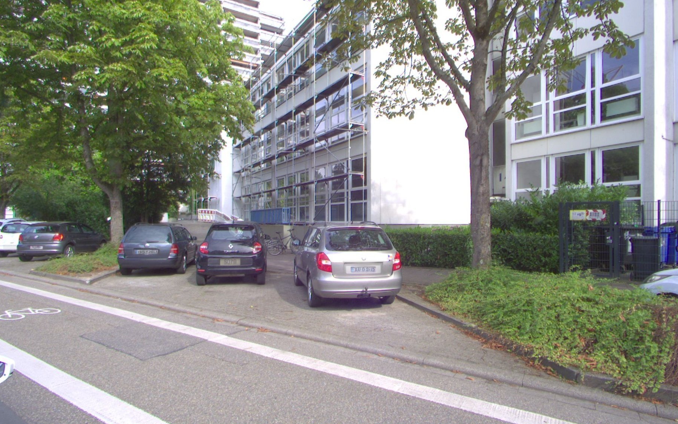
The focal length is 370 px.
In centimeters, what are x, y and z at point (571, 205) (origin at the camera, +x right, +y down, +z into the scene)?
(604, -17, 953)

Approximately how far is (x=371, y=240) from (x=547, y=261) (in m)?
5.27

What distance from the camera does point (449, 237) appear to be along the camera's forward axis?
1118cm

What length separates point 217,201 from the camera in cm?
3193

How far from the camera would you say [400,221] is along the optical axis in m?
16.1

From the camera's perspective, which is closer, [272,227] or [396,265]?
[396,265]

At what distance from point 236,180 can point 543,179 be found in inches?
901

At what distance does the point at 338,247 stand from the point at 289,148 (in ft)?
59.1

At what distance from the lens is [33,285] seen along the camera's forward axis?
28.9 feet

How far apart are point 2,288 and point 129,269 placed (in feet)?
9.01

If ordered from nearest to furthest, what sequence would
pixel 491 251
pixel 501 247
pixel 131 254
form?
pixel 491 251
pixel 131 254
pixel 501 247

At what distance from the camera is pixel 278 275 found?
1073cm

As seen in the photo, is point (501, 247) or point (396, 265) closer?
point (396, 265)

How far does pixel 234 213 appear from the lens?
30715mm

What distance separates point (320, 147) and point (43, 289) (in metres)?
14.2

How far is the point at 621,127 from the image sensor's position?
540 inches

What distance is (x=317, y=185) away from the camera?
20.2m

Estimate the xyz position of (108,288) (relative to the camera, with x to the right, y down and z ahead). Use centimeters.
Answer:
(-522, 166, 827)

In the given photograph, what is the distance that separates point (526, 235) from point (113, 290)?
422 inches

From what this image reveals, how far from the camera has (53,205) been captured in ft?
91.5

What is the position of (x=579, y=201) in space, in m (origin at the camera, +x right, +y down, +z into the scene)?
(6.99, -0.28, 10.66)

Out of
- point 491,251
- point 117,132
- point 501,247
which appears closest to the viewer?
point 491,251

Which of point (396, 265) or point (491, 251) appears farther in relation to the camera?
point (491, 251)
